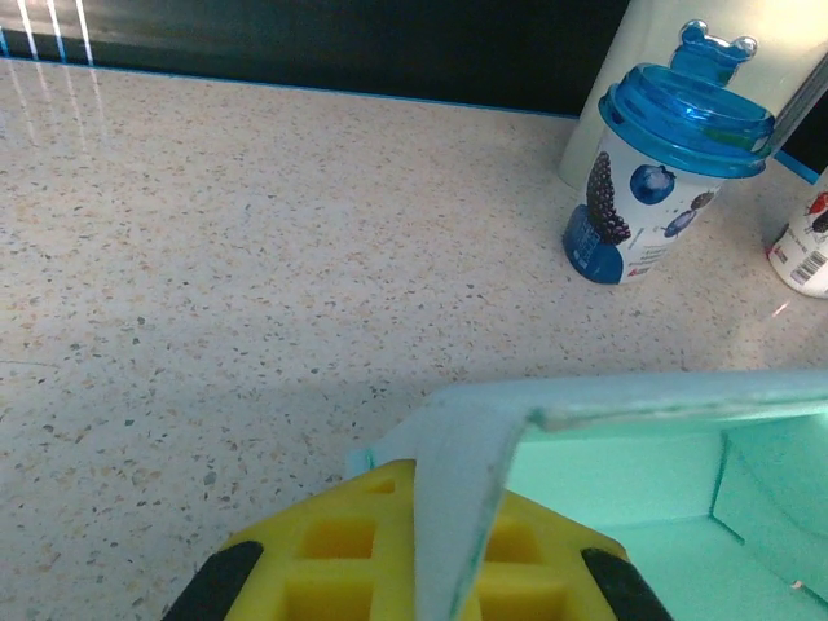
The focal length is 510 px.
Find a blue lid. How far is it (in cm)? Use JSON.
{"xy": [686, 119], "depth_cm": 25.5}
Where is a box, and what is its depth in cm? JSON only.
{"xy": [466, 479], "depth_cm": 6.2}
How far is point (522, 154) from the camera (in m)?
0.443
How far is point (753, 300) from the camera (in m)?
0.357
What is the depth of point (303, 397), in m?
0.213
